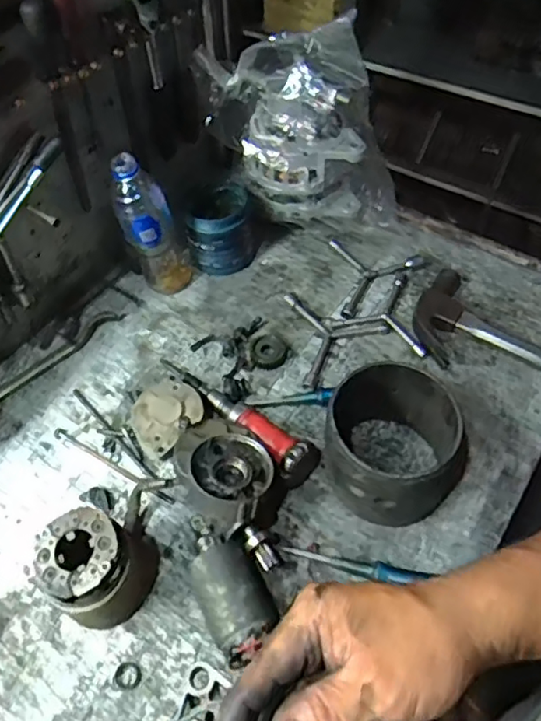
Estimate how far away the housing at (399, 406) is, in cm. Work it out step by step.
Opposite edges: (394, 362), (394, 527)
Actual span ≈ 16.3 cm
Span in the image = 527 − 362 = 165 px
Focal length ≈ 600 px
Depth = focal length × actual span / span in the image = 600 × 16.3 / 165 = 59.3 cm
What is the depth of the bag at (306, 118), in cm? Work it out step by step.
Opposite edges: (336, 17), (382, 226)
Actual span ≈ 28.3 cm
Span in the image = √((382 − 336)² + (226 − 17)²) = 214 px
Depth = focal length × actual span / span in the image = 600 × 28.3 / 214 = 79.3 cm
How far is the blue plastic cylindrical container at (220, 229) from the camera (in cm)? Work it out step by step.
Opposite edges: (222, 184), (221, 277)
Actual span ≈ 12.8 cm
Span in the image = √((222 − 221)² + (277 − 184)²) = 93 px
Depth = focal length × actual span / span in the image = 600 × 12.8 / 93 = 82.6 cm
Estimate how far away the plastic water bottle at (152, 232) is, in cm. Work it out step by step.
Opposite edges: (119, 153), (177, 292)
Actual span ≈ 19.1 cm
Span in the image = √((177 − 119)² + (292 − 153)²) = 151 px
Depth = focal length × actual span / span in the image = 600 × 19.1 / 151 = 75.9 cm
